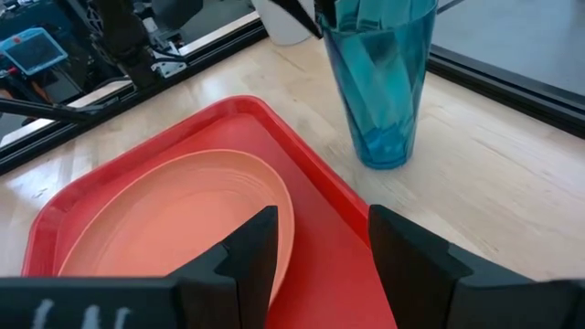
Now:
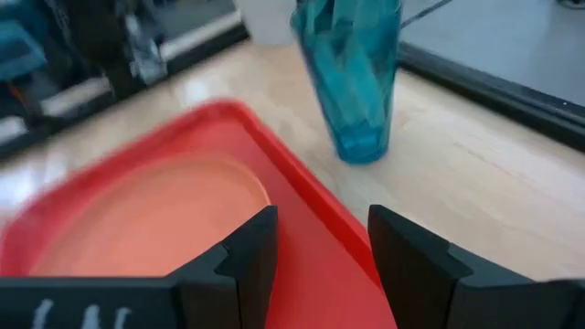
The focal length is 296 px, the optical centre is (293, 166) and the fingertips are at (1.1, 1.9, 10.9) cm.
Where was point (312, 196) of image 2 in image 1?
[329, 188]
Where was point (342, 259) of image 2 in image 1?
[358, 250]
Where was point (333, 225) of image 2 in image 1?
[348, 217]
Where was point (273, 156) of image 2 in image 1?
[290, 150]
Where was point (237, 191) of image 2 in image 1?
[254, 184]
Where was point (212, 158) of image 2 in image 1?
[230, 153]
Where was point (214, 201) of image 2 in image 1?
[232, 194]
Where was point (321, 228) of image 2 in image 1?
[338, 218]
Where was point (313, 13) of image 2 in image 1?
[341, 11]
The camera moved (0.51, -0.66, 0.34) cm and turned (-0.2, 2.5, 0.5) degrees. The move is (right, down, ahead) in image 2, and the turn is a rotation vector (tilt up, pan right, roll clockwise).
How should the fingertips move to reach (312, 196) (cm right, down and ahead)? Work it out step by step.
Match in image 1: (329, 188)
Lens distortion: small
Without the rotation = (329, 188) rotated by (0.2, -2.5, -0.5) degrees = (316, 187)
Parallax in y = 187 − 196 = -9 px, too small to triangulate
Depth ≈ 29.3 cm
Right of the camera = (x − centre x) × depth ÷ focal length = (312 − 293) × 29.3 ÷ 296 = 1.9 cm
Down from the camera = (y − centre y) × depth ÷ focal length = (196 − 166) × 29.3 ÷ 296 = 3.0 cm
From the fingertips = (right, down, depth) − fingertips = (1.9, 3.0, 29.3) − (1.1, 1.9, 10.9) = (0.8, 1.1, 18.4) cm
Between the fingers? no
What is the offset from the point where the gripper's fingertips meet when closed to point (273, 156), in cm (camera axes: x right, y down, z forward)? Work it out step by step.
Match in image 1: (290, 150)
Lens distortion: small
Without the rotation = (290, 150) rotated by (0.2, -2.5, -0.5) degrees = (277, 149)
Parallax in y = 149 − 156 = -7 px, too small to triangulate
Depth ≈ 35.0 cm
Right of the camera = (x − centre x) × depth ÷ focal length = (273 − 293) × 35.0 ÷ 296 = -2.4 cm
Down from the camera = (y − centre y) × depth ÷ focal length = (156 − 166) × 35.0 ÷ 296 = -1.2 cm
From the fingertips = (right, down, depth) − fingertips = (-2.4, -1.2, 35.0) − (1.1, 1.9, 10.9) = (-3.5, -3.1, 24.1) cm
Between the fingers? no
